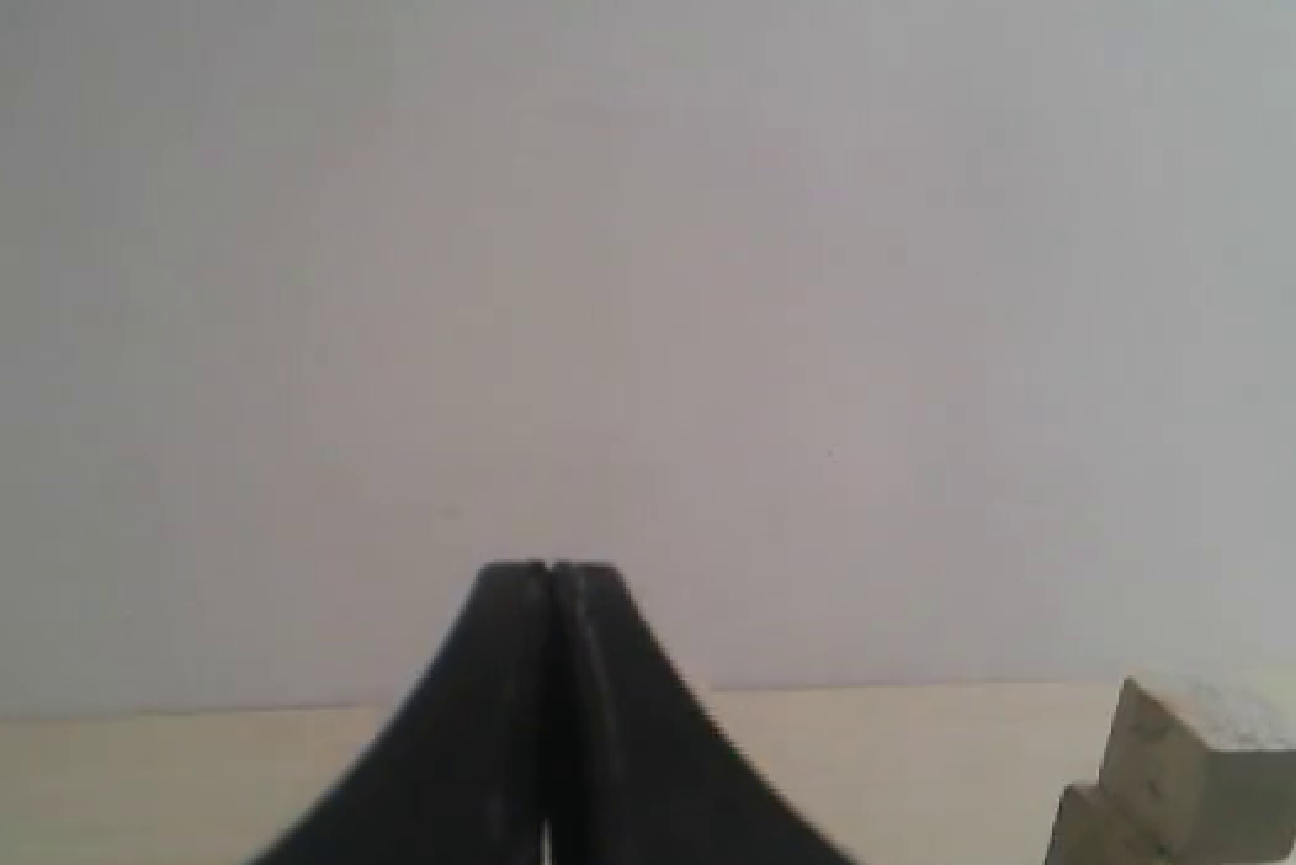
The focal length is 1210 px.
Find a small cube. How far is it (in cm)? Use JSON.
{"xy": [1210, 772], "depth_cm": 33.9}
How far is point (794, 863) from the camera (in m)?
0.069
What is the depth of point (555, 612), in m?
0.103
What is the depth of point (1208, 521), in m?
0.821
